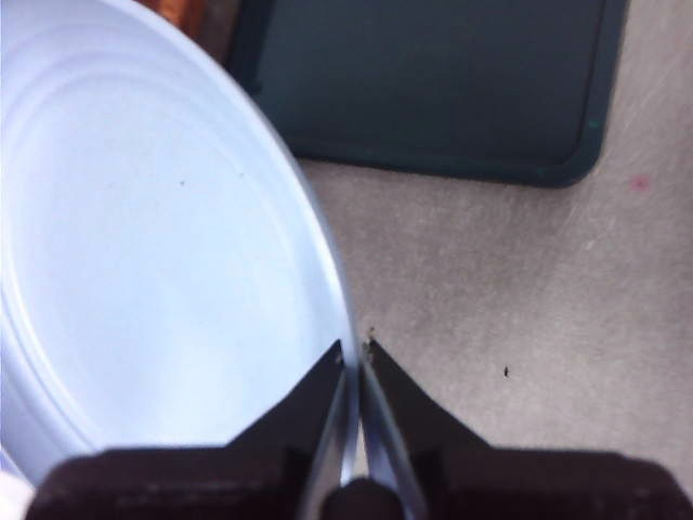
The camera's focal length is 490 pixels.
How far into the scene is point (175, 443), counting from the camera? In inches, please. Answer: 7.6
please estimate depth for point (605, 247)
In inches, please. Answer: 11.3
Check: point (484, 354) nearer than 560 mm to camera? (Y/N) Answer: Y
